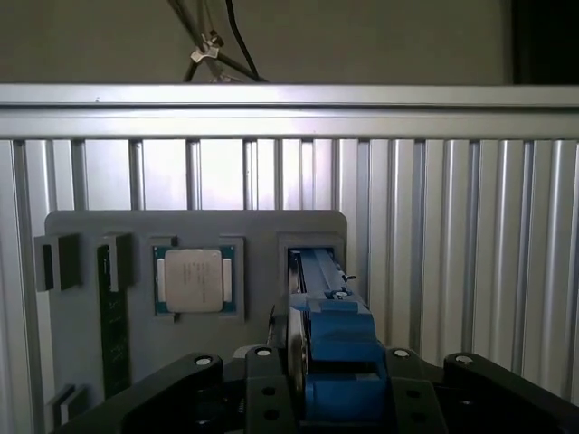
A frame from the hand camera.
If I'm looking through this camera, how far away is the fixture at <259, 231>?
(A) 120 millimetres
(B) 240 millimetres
(B) 240 millimetres
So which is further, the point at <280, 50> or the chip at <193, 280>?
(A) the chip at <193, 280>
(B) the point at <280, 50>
(B) the point at <280, 50>
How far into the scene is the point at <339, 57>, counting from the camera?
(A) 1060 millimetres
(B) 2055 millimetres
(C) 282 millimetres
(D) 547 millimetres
(A) 1060 millimetres
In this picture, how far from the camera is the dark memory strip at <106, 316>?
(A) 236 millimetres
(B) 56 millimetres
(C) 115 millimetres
(A) 236 millimetres
